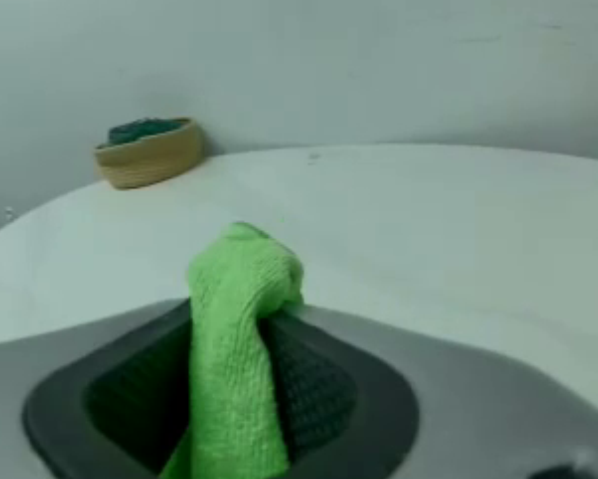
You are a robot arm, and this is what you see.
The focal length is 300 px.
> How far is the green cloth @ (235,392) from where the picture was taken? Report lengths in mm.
It's roughly 89 millimetres from the lens.
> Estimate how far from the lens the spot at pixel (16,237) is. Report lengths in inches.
About 15.4 inches from the camera.
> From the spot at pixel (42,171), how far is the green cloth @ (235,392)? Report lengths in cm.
Roughly 123.1 centimetres.
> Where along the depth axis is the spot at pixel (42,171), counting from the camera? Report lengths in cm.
Depth: 84.5 centimetres.
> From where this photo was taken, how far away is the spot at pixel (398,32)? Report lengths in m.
Roughly 0.394 metres.
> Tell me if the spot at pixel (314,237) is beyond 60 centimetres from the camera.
no
